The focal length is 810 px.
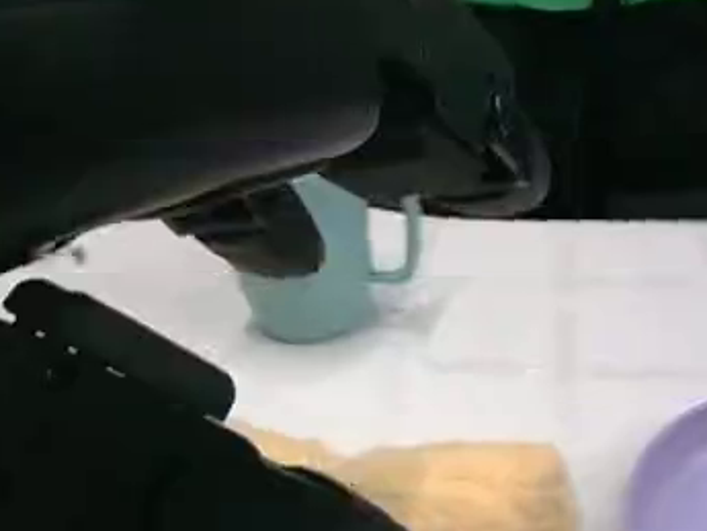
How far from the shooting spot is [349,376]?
42.0cm

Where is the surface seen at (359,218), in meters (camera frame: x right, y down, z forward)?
(0.004, -0.025, 0.440)

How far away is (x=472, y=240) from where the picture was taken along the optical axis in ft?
1.795

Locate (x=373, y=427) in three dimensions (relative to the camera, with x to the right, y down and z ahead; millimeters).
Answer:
(10, 77, 378)

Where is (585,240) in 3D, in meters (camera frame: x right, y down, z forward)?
(0.152, -0.016, 0.526)

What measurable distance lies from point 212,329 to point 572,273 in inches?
8.67

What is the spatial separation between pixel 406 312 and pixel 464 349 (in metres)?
0.054

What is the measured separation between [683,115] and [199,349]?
590 mm

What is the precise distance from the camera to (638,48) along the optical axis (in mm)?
810

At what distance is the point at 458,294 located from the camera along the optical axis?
48.4 cm

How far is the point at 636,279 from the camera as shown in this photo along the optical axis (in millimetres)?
472

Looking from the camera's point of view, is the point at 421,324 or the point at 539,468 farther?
the point at 421,324

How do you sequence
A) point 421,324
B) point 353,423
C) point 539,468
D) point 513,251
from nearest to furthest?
point 539,468 → point 353,423 → point 421,324 → point 513,251

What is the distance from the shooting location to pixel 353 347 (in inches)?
17.51

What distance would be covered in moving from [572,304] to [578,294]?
1.2cm

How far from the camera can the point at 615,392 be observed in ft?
1.237

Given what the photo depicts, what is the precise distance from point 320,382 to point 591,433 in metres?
0.141

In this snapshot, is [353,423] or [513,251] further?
[513,251]

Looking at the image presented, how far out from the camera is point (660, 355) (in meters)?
0.400

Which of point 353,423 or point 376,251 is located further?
point 376,251

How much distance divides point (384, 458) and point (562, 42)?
2.157 feet

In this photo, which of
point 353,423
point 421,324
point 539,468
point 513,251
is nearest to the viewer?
point 539,468

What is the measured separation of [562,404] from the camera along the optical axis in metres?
0.374
